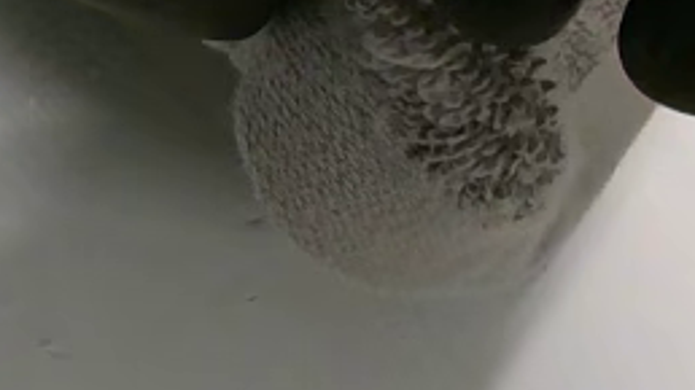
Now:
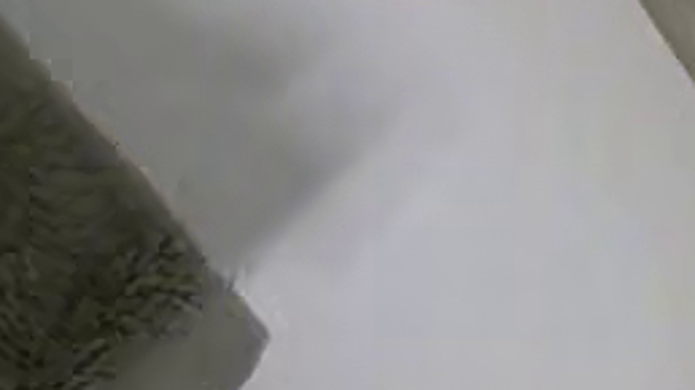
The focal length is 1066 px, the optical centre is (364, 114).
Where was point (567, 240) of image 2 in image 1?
out of view
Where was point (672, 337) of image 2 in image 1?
out of view
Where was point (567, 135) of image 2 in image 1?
out of view
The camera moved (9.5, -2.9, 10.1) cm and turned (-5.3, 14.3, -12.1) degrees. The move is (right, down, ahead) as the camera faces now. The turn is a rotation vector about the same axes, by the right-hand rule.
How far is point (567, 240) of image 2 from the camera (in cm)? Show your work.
Match in image 1: out of view, so can't triangulate
Depth by eye ≈ 36.1 cm
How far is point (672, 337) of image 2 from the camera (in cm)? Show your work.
Match in image 1: out of view, so can't triangulate
Depth by eye ≈ 38.8 cm
